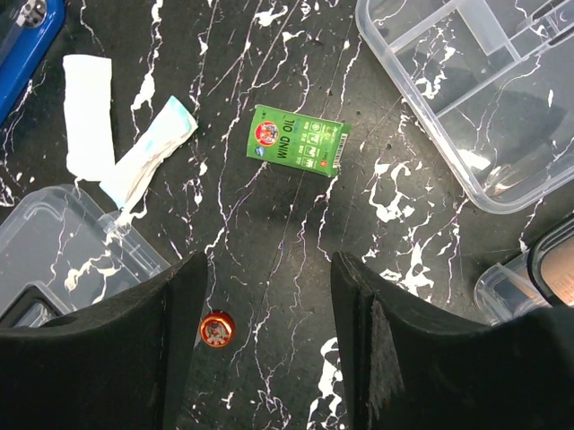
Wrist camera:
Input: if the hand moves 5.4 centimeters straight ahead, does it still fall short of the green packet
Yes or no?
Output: Yes
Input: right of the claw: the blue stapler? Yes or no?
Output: No
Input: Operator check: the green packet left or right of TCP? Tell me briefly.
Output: Should be right.
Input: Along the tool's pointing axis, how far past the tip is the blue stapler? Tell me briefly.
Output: That'd be 18.1 centimeters.
